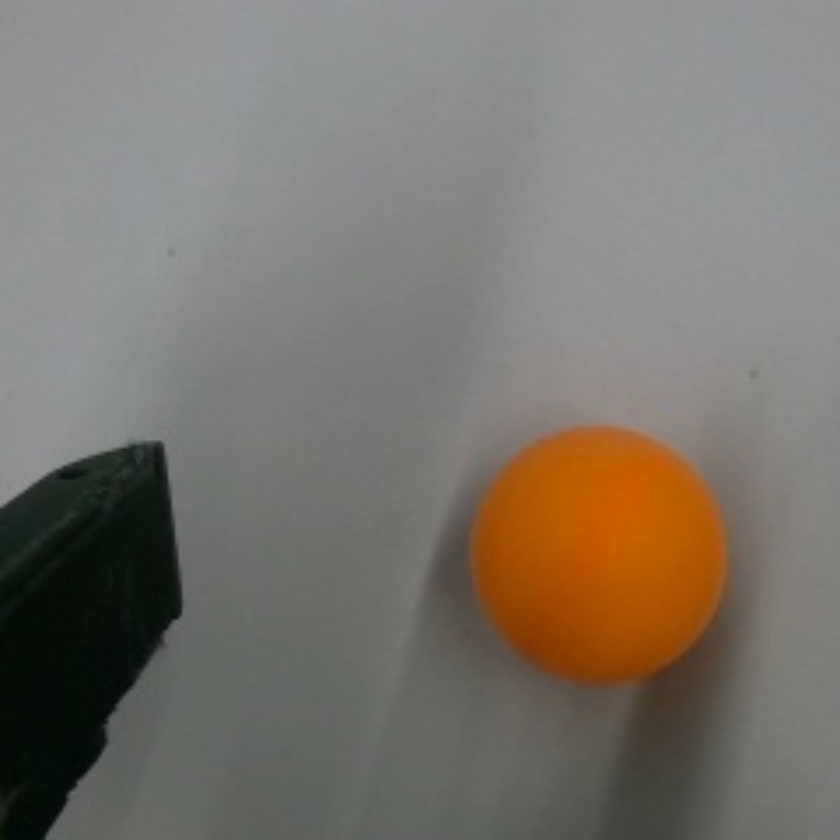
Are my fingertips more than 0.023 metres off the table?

Yes.

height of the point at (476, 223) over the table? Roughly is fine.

Roughly 0.00 metres.

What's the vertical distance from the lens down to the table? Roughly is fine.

Roughly 0.15 metres.

